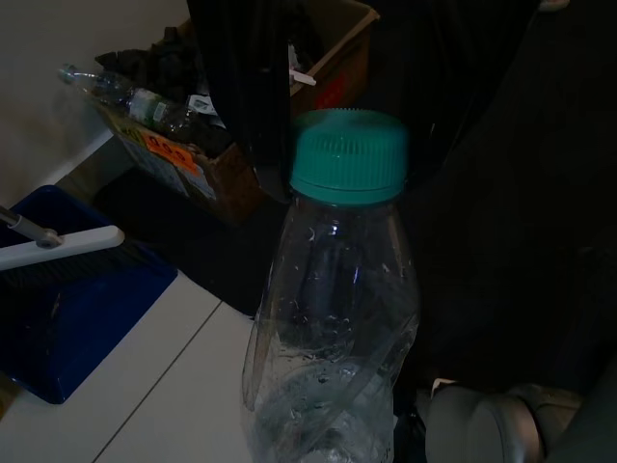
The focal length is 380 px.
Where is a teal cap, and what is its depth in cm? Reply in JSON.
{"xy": [350, 163], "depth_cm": 7.9}
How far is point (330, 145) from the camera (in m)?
0.079
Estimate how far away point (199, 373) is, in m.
0.599
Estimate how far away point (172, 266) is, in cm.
68.9
